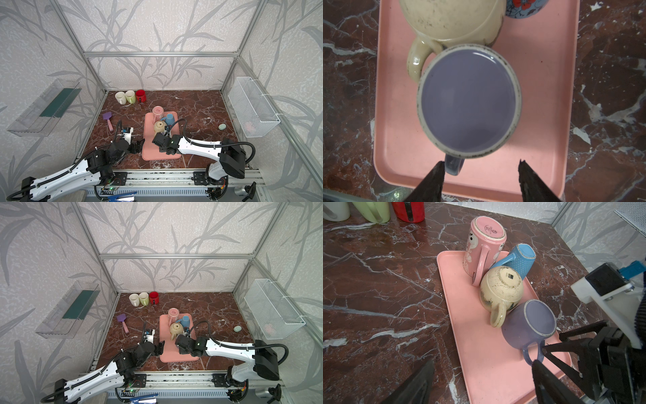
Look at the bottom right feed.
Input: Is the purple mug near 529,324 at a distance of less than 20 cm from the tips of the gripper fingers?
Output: yes
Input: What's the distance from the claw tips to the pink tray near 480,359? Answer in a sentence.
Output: The pink tray near 480,359 is located 15.3 cm from the end effector's fingertips.
